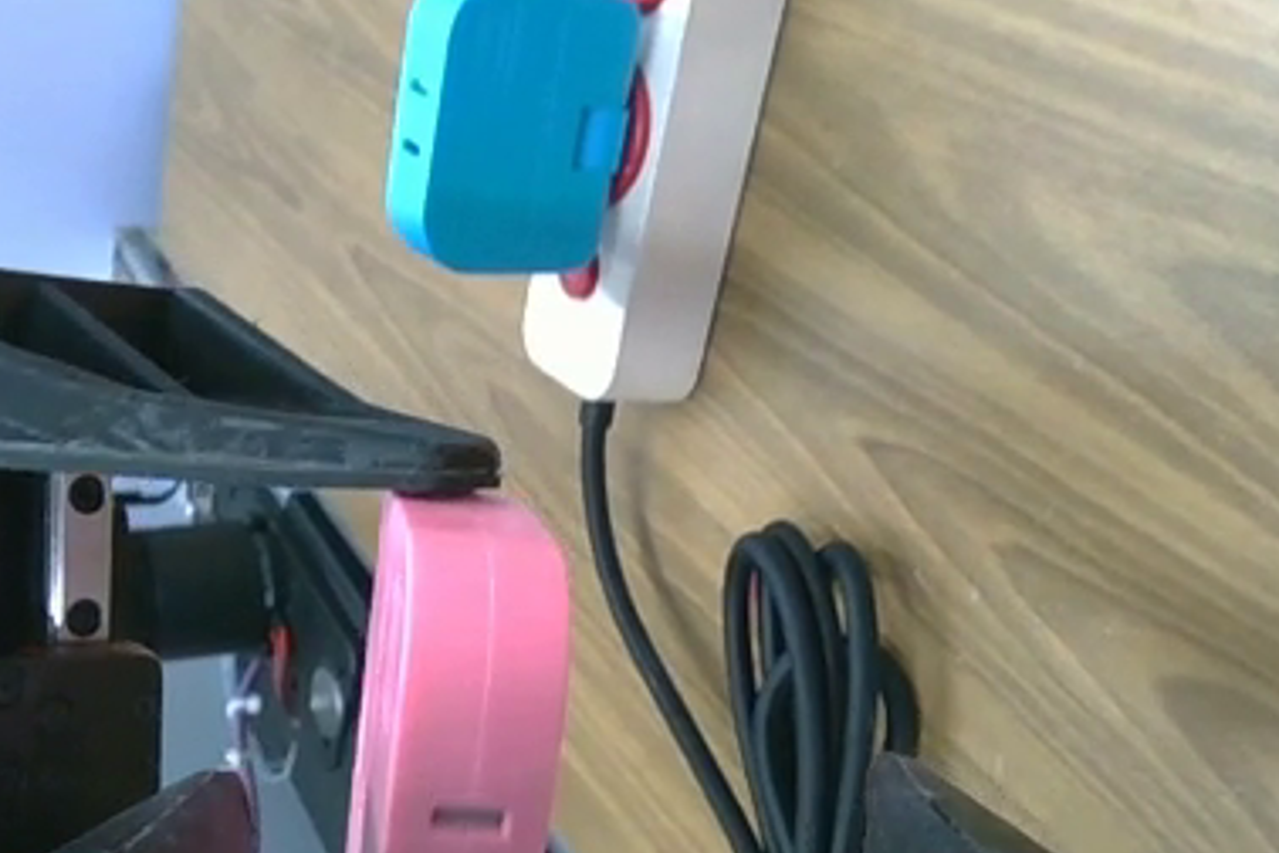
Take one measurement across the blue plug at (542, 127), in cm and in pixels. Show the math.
True size ≈ 5.4 cm
Edges: (396, 108), (624, 139)
Size in pixels = √((624 − 396)² + (139 − 108)²) = 230 px
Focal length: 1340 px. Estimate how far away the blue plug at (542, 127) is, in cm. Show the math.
Distance from the camera = focal length × true size ÷ size in pixels = 1340 × 5.4 ÷ 230 = 31.5 cm
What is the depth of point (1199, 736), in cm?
24.8
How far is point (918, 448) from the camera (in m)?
0.297
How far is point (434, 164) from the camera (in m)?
0.293
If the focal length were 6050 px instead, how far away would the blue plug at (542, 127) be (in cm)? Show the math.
Distance from the camera = focal length × true size ÷ size in pixels = 6050 × 5.4 ÷ 230 = 142.0 cm
